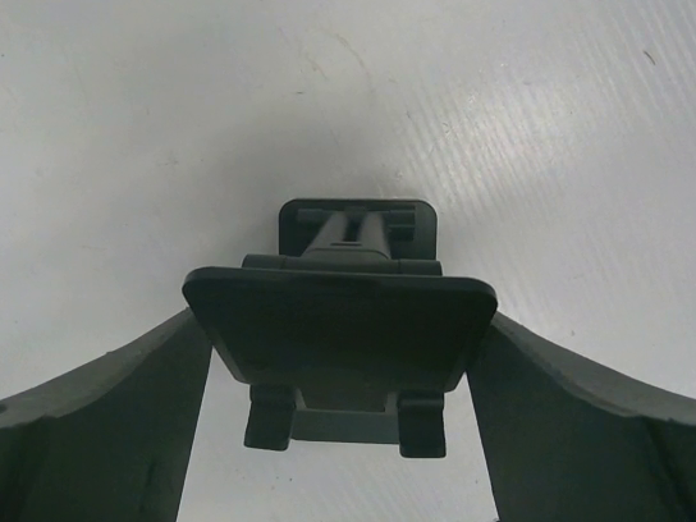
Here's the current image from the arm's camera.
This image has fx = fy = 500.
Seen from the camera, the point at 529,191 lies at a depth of 22 cm.
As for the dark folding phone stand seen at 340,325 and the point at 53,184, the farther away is the point at 53,184.
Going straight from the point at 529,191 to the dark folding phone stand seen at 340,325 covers 14 cm.
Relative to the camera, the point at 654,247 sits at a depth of 22 cm.
